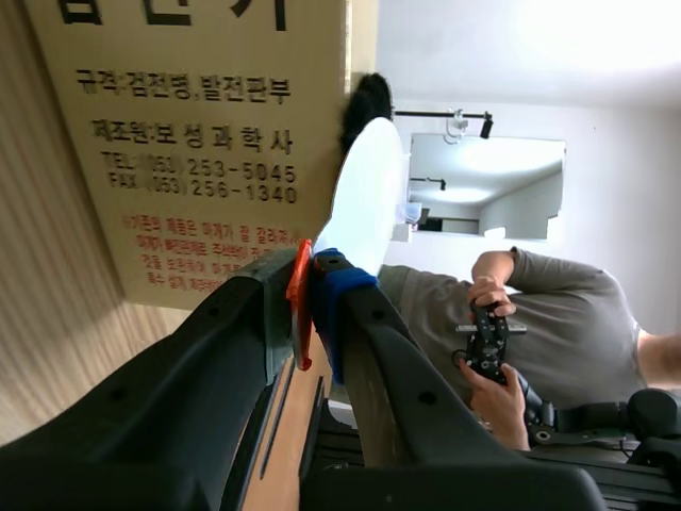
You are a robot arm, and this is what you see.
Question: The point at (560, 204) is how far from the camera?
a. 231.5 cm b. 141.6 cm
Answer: a.

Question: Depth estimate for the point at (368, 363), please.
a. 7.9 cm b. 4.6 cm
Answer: a.

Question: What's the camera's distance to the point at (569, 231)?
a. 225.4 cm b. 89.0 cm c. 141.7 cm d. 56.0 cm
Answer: a.

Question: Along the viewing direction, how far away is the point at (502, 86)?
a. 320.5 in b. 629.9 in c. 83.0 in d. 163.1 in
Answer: c.

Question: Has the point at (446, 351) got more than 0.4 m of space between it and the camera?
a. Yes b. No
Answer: a.

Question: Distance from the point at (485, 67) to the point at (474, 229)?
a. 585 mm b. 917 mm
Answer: b.

